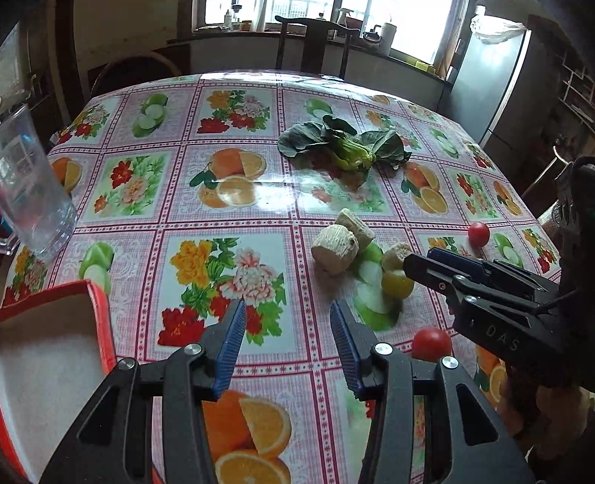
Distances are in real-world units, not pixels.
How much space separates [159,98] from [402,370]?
1.303 feet

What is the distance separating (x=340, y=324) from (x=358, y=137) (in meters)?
0.274

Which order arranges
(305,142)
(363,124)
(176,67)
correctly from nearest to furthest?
(305,142)
(363,124)
(176,67)

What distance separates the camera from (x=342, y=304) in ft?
0.361

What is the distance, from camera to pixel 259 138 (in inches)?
10.48

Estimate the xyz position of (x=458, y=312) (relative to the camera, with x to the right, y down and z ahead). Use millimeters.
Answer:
(84, 36, 95)

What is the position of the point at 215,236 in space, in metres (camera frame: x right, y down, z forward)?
(-0.070, -0.004, 0.189)

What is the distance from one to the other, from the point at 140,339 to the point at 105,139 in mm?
275

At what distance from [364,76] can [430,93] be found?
0.544 meters

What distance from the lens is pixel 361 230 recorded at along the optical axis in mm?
187

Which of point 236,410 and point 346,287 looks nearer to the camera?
point 236,410

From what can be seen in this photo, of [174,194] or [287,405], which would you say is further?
[174,194]

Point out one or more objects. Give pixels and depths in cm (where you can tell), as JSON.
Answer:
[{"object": "clear glass mug", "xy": [27, 193]}, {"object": "red tray", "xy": [103, 329], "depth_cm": 10.3}]

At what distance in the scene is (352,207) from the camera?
9.27 inches

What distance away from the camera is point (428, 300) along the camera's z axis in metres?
0.186

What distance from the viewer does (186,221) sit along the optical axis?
194 millimetres

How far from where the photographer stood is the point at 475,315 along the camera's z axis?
0.084 m

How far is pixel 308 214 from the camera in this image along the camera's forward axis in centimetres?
22.0
